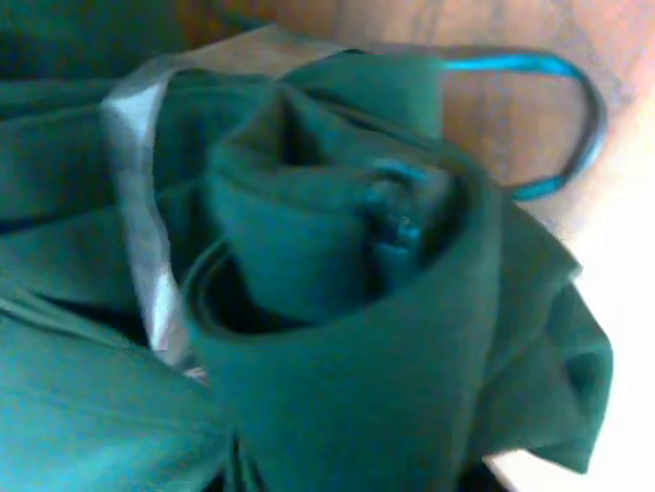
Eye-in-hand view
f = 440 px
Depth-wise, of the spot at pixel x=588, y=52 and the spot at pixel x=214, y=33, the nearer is the spot at pixel x=588, y=52.
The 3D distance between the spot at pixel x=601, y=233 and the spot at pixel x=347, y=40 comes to 0.069 m.
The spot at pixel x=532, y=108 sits 0.087 m from the camera.
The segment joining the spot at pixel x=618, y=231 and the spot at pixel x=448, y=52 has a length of 0.052 m.
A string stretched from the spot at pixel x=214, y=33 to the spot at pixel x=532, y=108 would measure 0.074 m.
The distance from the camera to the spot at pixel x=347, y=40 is 0.096 m.
